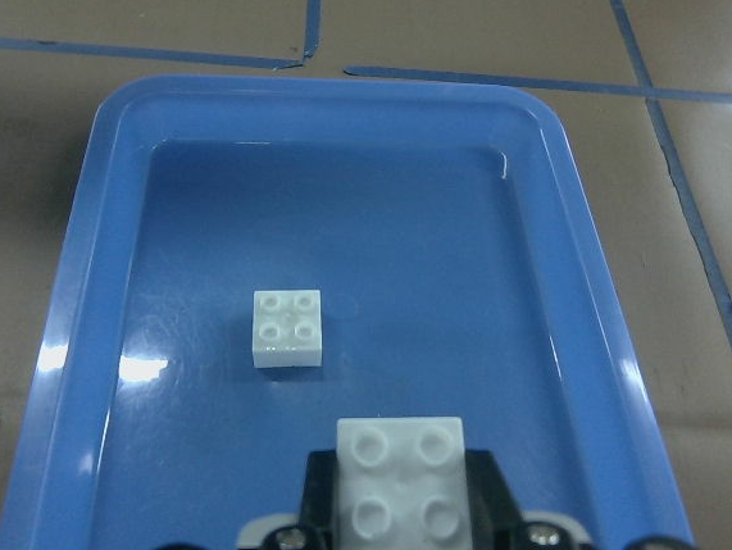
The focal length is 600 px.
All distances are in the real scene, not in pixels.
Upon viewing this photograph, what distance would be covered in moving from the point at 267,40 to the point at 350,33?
0.06m

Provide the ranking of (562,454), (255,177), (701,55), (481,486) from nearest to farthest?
(481,486) < (562,454) < (255,177) < (701,55)

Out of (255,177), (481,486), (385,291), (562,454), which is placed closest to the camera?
(481,486)

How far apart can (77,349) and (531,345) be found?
0.22 metres

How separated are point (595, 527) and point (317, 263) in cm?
18.1

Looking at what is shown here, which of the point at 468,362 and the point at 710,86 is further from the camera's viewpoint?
the point at 710,86

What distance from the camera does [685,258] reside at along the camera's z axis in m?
0.35

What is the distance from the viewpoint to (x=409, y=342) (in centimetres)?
30.0

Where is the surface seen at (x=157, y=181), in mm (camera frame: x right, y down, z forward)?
(-119, -53, 338)

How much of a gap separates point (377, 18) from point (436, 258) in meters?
0.21

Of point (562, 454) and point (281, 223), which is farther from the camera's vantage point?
point (281, 223)

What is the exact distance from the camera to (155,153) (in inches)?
13.69

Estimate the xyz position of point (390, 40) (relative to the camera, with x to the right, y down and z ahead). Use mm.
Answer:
(17, -167, 423)

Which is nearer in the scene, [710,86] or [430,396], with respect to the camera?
[430,396]

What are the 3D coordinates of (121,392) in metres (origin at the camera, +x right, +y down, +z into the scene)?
(-0.113, 0.054, 0.273)

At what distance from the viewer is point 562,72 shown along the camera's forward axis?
422mm

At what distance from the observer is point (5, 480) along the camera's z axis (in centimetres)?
24.9

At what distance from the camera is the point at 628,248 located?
0.35 m

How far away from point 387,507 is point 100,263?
0.21 m

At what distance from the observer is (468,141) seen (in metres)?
0.37

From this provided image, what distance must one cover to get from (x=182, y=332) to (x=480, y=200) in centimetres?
18.3

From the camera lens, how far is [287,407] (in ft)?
0.91

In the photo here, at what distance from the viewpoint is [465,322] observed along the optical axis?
0.31m
